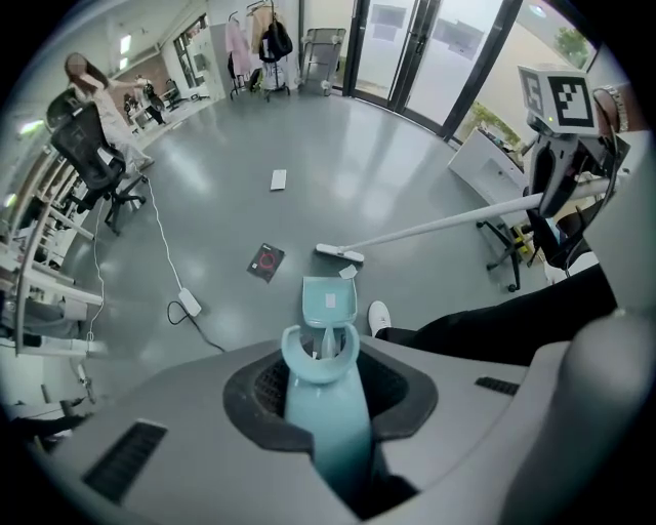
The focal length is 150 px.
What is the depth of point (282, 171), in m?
1.000
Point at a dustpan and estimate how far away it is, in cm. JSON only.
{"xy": [330, 301], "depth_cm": 73.1}
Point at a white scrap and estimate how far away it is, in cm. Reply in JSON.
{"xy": [346, 272], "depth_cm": 79.3}
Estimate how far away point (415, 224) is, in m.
0.945
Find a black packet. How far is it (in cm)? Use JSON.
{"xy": [267, 261], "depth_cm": 77.9}
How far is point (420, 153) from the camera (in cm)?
128.1
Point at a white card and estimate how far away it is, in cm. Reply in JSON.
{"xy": [277, 182], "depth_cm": 96.2}
